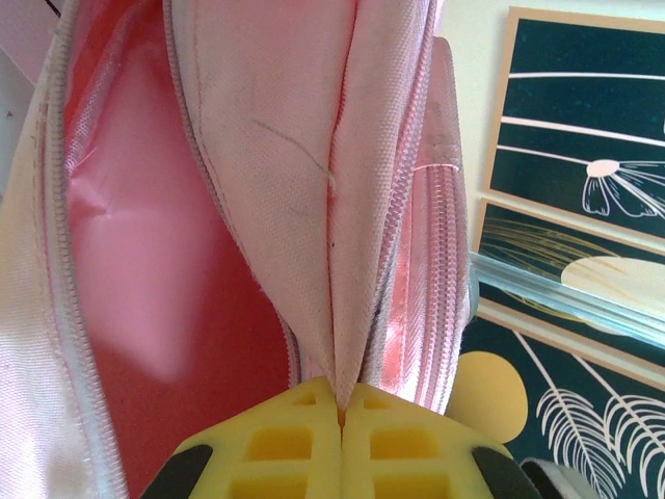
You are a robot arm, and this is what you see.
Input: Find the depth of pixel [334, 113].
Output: 9.8 centimeters
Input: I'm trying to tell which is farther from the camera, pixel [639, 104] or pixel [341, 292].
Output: Pixel [639, 104]
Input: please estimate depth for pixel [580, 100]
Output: 45.9 centimeters
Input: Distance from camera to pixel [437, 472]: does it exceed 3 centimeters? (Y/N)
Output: Y
